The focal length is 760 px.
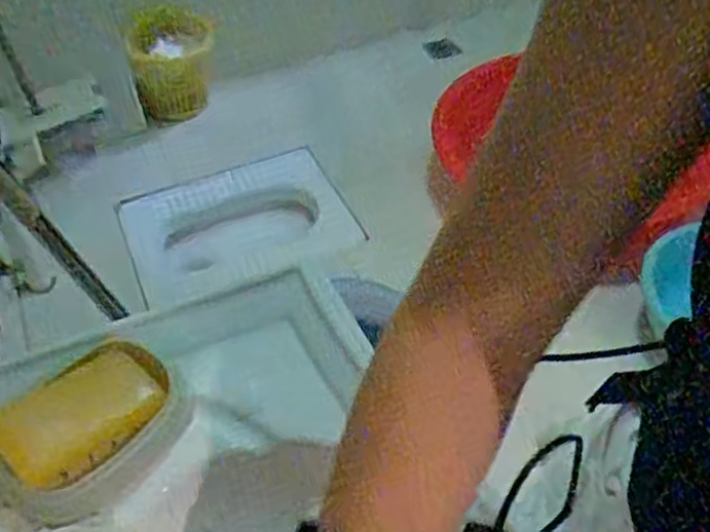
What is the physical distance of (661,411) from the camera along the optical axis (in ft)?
1.370

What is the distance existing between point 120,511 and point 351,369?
0.632ft

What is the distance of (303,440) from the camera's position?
1.775 feet

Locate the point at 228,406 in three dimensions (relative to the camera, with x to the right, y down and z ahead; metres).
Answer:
(-0.091, 0.102, 0.554)

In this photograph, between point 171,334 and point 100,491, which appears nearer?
point 100,491

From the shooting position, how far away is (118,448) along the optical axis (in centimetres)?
51.8

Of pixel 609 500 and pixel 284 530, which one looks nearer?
pixel 609 500

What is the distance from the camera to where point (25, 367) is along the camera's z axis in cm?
57.8

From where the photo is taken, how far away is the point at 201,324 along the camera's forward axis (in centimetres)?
59.2

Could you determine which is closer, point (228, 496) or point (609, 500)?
point (609, 500)

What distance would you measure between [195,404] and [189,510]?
2.87 inches

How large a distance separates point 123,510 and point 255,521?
0.292 ft

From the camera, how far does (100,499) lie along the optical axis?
19.65 inches

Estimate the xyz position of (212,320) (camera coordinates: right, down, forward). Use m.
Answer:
(-0.111, 0.043, 0.596)

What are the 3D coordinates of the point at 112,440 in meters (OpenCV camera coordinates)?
(-0.164, 0.118, 0.518)

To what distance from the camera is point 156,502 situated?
1.675ft

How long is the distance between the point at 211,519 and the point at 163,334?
14.3 cm

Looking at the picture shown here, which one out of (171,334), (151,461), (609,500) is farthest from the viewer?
(171,334)

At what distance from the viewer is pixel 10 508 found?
0.485 meters

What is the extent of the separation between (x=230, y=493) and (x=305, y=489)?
0.052 m

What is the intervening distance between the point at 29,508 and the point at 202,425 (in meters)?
0.119

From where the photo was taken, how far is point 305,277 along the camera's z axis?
0.637m

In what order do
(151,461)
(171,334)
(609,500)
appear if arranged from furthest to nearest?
1. (171,334)
2. (151,461)
3. (609,500)
